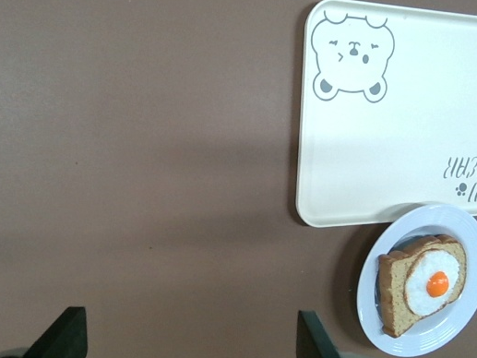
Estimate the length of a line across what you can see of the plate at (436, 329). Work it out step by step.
Real size ≈ 21.9 cm
Edge pixels: (387, 352), (459, 208)
Size in the image = sqrt((459 - 387)^2 + (352 - 208)^2) = 161 px
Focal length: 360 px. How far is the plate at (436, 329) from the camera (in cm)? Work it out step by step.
Distance = focal length * real size / size in the image = 360 * 21.9 / 161 = 49.0 cm
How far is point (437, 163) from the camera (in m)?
0.494
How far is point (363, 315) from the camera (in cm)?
46.5
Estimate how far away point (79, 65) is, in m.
0.356
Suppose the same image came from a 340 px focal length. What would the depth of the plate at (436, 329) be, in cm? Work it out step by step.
Distance = focal length * real size / size in the image = 340 * 21.9 / 161 = 46.2 cm
